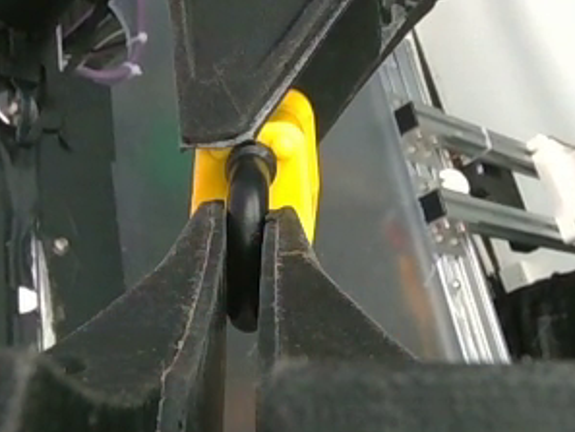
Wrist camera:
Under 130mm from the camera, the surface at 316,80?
No.
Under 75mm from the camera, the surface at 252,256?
No.
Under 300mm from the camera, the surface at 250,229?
Yes.
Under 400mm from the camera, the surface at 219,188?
Yes.
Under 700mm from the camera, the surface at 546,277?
No.
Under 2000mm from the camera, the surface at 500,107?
No.
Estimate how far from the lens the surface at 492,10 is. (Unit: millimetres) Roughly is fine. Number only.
2567
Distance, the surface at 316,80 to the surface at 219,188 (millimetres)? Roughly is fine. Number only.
63
